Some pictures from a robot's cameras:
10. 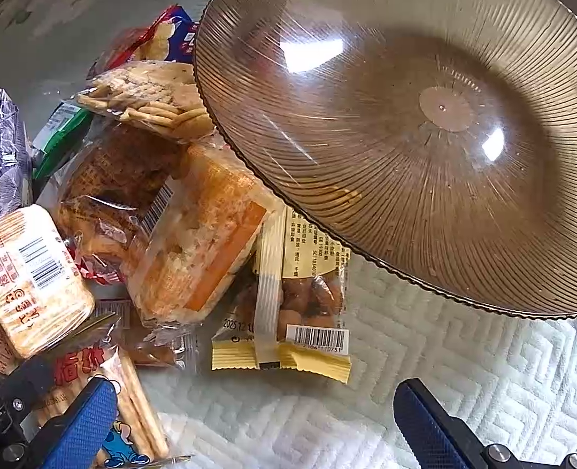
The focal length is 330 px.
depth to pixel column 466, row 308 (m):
0.15
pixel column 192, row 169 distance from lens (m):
0.14
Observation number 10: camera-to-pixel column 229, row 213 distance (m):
0.13
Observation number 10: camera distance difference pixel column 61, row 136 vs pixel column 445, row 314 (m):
0.04
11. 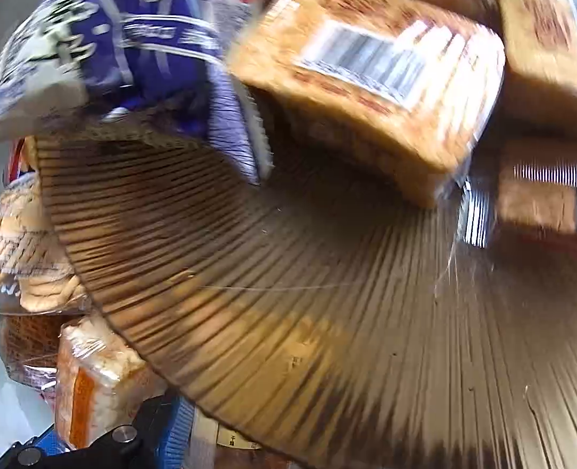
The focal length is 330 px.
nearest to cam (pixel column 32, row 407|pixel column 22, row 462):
pixel column 22, row 462
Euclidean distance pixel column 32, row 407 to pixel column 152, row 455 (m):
0.23
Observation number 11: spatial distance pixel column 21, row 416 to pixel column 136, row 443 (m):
0.26
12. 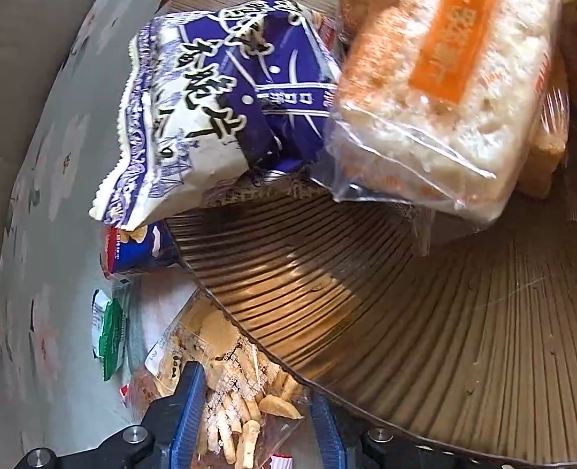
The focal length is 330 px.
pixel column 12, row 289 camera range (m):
0.70
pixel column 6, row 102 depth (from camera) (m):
0.70
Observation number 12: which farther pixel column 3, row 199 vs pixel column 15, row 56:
pixel column 3, row 199
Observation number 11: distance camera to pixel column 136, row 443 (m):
0.07
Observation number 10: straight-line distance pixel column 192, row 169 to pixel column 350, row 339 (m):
0.11
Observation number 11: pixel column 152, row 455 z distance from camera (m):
0.07
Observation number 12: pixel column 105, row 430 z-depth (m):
0.24
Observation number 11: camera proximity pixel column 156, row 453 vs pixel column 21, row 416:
pixel column 156, row 453
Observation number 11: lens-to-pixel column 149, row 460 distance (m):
0.07
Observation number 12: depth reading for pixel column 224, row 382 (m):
0.13
